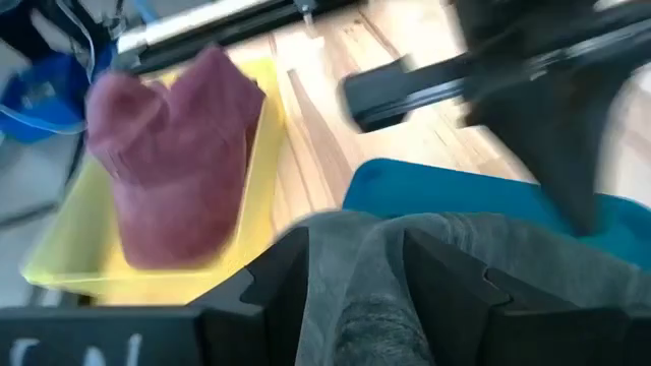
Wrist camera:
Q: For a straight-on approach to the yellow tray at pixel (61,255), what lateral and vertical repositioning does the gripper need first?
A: Left: 24.3cm, then down: 9.8cm.
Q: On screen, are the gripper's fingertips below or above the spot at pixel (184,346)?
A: Above.
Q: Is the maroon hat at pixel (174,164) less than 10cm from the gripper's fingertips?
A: No.
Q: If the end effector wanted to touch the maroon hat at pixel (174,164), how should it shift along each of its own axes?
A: Left: 14.5cm, then down: 2.4cm, then forward: 17.8cm.
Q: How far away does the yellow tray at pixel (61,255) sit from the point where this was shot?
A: 28.4cm.
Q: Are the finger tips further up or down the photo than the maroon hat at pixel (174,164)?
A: Down.
